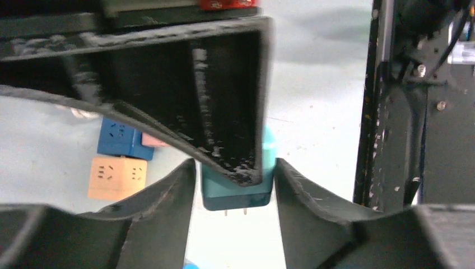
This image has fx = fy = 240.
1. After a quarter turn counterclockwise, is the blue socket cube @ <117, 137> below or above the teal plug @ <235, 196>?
below
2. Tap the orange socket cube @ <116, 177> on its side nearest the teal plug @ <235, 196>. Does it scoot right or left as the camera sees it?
left
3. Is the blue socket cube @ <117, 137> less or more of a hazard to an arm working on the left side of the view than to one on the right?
more
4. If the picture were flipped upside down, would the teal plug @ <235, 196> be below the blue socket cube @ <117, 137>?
no
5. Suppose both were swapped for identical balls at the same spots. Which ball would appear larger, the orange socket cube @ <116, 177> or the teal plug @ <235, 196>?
the teal plug
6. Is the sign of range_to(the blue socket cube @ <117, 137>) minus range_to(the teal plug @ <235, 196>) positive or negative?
positive
